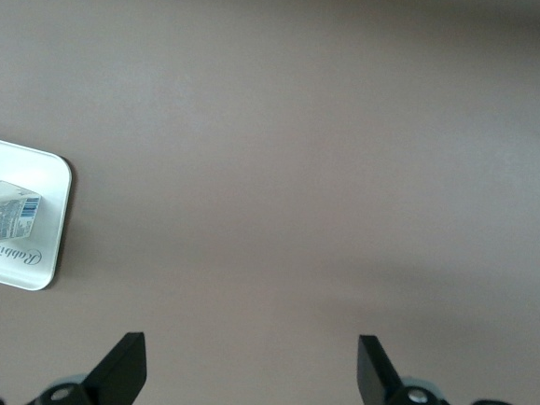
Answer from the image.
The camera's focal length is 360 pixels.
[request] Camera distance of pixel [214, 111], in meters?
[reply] Approximately 0.541 m.
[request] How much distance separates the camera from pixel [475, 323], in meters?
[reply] Approximately 0.539 m.
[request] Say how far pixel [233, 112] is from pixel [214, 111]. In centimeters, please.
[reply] Approximately 2.9 cm.
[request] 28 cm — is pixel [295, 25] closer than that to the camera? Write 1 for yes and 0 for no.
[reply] 0
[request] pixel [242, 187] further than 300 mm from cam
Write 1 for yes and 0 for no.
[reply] 1
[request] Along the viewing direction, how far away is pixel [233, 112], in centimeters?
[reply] Approximately 53.9 cm.
